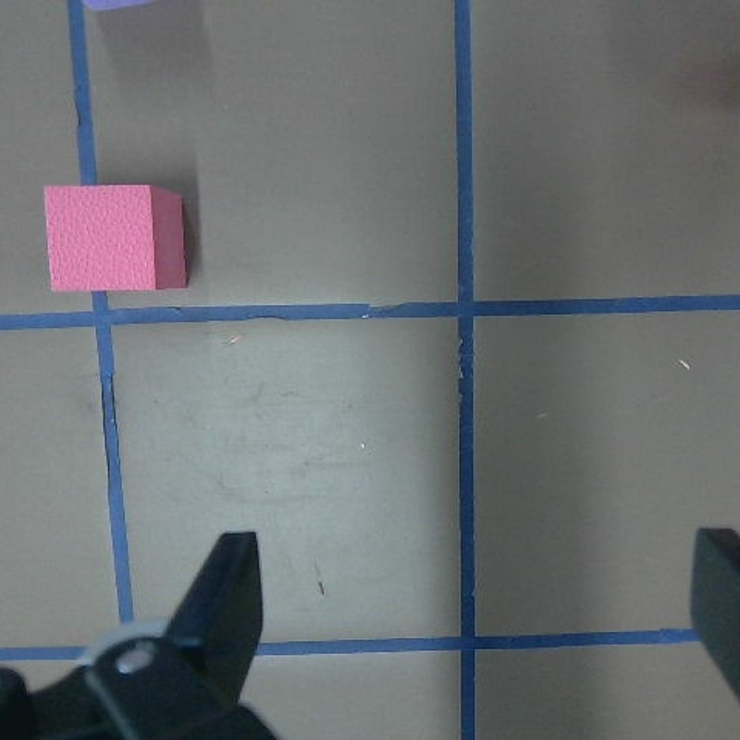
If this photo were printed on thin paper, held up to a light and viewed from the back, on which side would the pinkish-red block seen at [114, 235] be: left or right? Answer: right
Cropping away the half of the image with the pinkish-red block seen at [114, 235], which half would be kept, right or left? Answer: right
